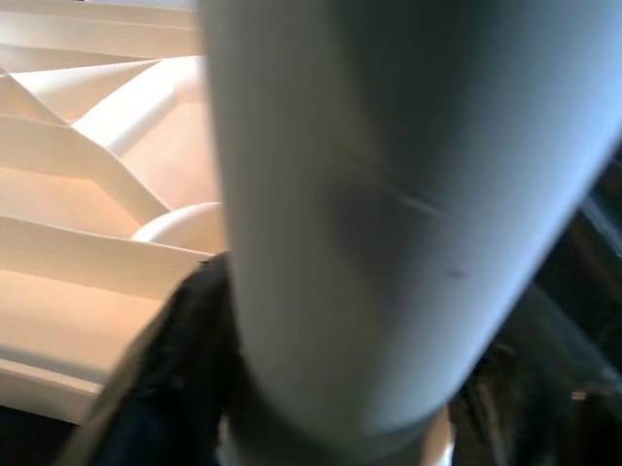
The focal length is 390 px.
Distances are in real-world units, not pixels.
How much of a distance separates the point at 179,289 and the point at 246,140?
35 mm

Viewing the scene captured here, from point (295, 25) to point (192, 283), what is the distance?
48 mm

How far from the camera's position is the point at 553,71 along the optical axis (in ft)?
0.128

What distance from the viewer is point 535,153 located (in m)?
0.044

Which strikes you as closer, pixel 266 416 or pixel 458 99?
pixel 458 99

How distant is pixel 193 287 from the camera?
2.71 inches

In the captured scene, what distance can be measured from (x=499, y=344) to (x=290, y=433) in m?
0.036

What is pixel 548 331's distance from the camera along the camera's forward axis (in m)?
0.060

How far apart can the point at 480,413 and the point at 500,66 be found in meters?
0.053

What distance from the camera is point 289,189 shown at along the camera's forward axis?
0.158 ft

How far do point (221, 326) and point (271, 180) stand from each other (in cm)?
2.7

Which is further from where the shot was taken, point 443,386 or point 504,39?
point 443,386

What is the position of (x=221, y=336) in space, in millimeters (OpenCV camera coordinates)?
(-14, 17, 62)

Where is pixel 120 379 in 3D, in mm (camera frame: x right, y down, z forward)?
(-29, 23, 60)

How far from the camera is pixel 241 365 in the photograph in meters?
0.063

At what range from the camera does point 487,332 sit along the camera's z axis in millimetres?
56

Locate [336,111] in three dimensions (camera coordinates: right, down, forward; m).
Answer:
(0.003, -0.012, 0.042)

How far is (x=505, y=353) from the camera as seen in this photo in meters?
0.060

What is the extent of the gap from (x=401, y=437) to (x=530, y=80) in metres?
0.053

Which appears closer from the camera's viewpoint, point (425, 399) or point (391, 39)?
point (391, 39)

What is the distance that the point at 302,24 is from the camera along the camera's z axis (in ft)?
0.130
